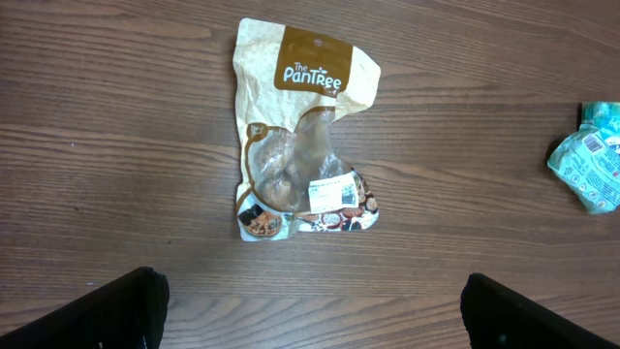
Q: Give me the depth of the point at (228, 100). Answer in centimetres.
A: 33.5cm from the camera.
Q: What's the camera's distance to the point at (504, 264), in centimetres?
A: It's roughly 42.4cm from the lens.
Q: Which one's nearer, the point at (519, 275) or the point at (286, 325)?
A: The point at (286, 325) sits closer.
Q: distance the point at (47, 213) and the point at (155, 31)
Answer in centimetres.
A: My estimate is 20.5cm.
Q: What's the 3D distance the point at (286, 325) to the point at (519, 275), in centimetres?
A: About 32.7cm apart.
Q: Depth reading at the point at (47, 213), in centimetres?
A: Depth: 29.3cm.
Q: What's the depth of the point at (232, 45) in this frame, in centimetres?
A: 33.7cm, roughly.
